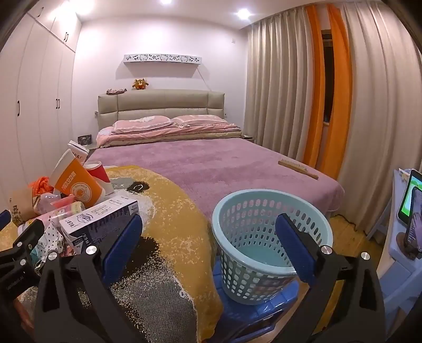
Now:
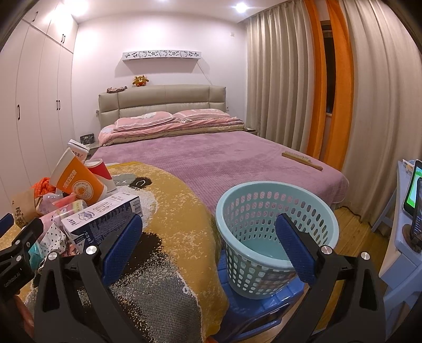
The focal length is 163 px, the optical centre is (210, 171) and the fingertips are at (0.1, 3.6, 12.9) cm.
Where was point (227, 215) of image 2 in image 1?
[223, 222]
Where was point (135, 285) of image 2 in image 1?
[133, 288]
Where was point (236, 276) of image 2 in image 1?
[231, 282]
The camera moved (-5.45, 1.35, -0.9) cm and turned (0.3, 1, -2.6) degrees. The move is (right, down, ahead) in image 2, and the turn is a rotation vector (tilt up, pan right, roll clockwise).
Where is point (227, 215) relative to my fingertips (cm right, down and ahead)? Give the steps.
Match in image 1: (223, 222)
Lens distortion: small
With the camera's turn undone = (223, 222) rotated by (-0.3, -1, 2.6) degrees = (218, 223)
Parallax in x = 218 - 227 = -9 px, too small to triangulate
Depth by eye ≈ 34.7 cm
Right of the camera ≈ 3.7 cm
Down from the camera ≈ 9.7 cm
Offset = (right, down, depth) - fingertips = (3.7, 9.7, 34.7) - (0.1, 3.6, 12.9) = (3.6, 6.1, 21.8) cm
Would closing now pinch that exact spot? no
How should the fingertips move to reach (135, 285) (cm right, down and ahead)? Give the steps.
Match in image 1: (133, 288)
Lens distortion: too large to triangulate
Depth by eye ≈ 14.4 cm
Right of the camera ≈ -8.9 cm
Down from the camera ≈ 13.6 cm
Offset = (right, down, depth) - fingertips = (-8.9, 13.6, 14.4) - (0.1, 3.6, 12.9) = (-9.0, 10.0, 1.5) cm
Would closing now pinch that exact spot? no
